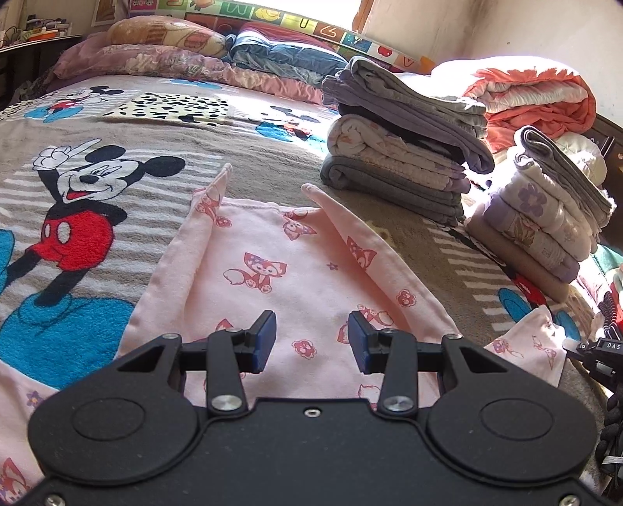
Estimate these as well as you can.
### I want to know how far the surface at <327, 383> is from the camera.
approx. 16.8 centimetres

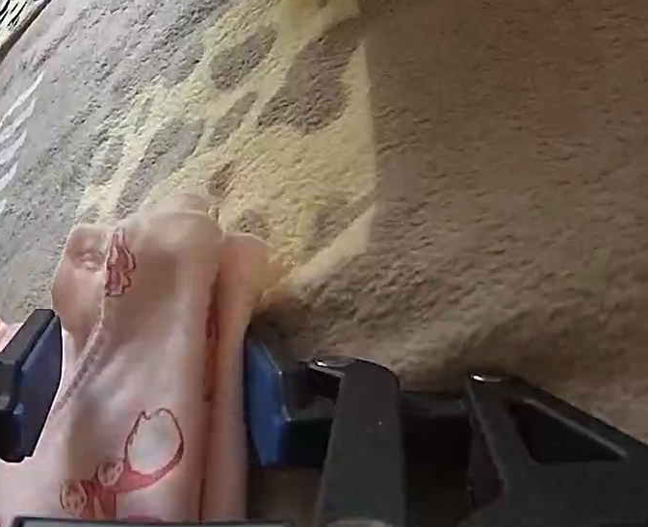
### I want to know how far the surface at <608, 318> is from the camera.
approx. 10.3 centimetres

